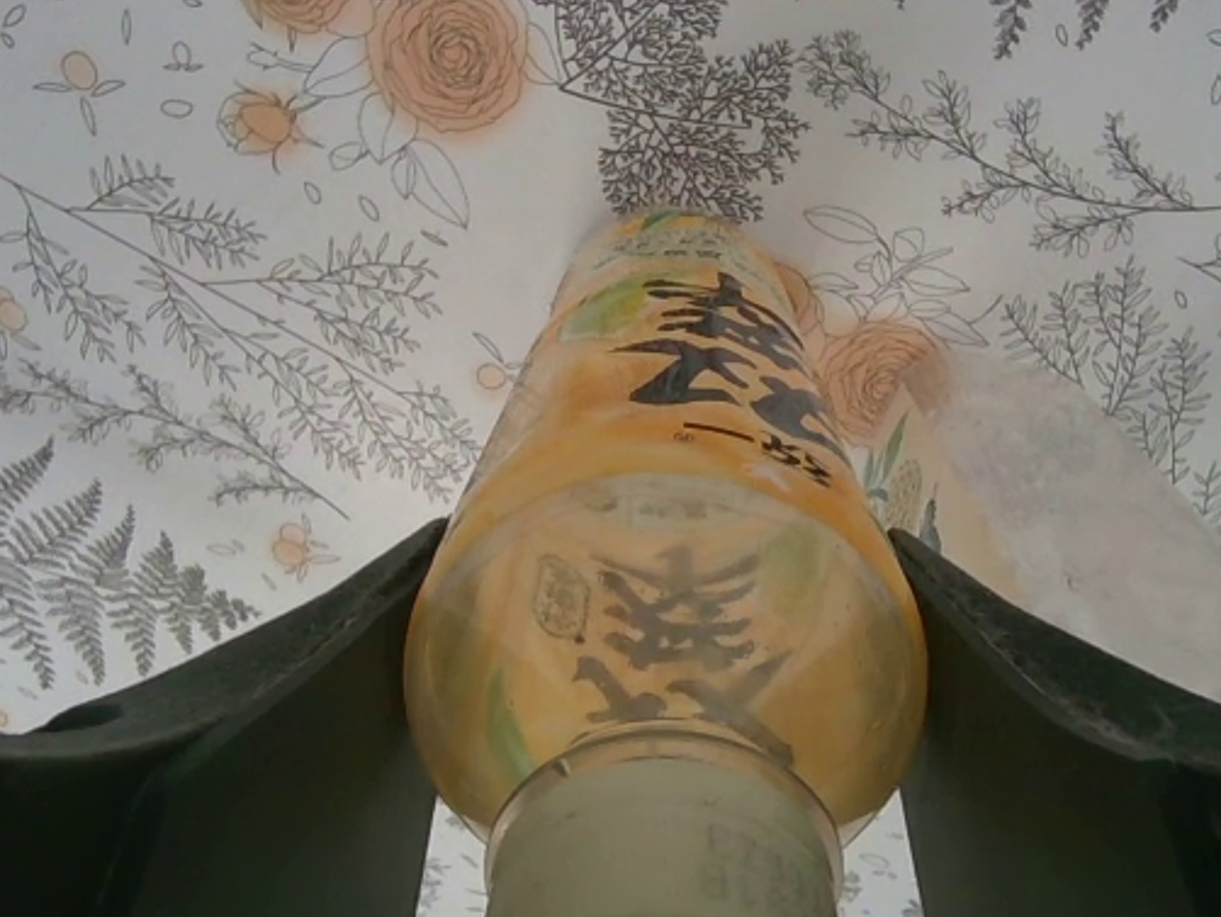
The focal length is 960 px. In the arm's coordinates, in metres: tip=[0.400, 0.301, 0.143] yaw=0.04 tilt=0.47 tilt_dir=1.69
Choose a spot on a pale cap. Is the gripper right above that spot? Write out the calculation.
Pale cap: at (662, 896)
Spot straight below the gripper: (693, 307)
Offset right in the image ≈ 0.005 m (as if seen from straight overhead; perspective puts the point's pixel left of the landing spot)
Offset up in the image ≈ 0.013 m (as if seen from straight overhead; perspective puts the point's pixel below the landing spot)
Image right, in the arm's axes = (cos(yaw), sin(yaw)) = (cos(0.04), sin(0.04)) = (0.999, 0.040)
Image up, in the arm's axes = (-sin(yaw), cos(yaw)) = (-0.040, 0.999)
Move = offset right × image right + offset up × image up = 0.005 × (0.999, 0.040) + 0.013 × (-0.040, 0.999) = (0.004, 0.013) m
New position = tip + move = (0.400, 0.301) + (0.004, 0.013) = (0.404, 0.314) m
Length of the move = √(0.004² + 0.013²) = 0.014 m
Lined up (within 0.02 m)? 0.014 < 0.02, so yes
